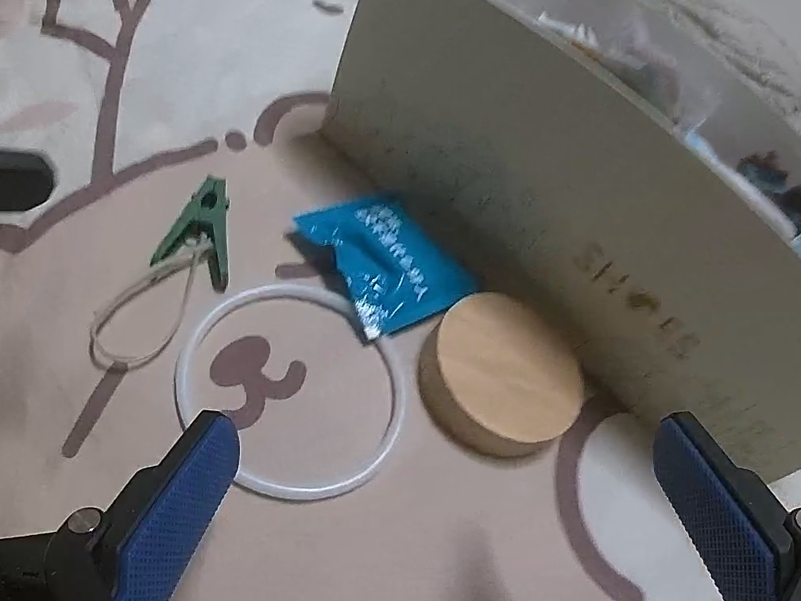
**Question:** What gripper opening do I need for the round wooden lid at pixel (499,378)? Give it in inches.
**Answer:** 2.4 in

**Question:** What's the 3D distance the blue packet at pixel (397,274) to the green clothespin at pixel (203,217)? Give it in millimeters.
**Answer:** 80 mm

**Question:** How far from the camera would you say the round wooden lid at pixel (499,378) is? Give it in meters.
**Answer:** 0.176 m

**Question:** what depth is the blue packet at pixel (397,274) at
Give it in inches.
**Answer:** 7.5 in

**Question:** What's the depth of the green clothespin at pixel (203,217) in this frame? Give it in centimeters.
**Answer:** 17.1 cm

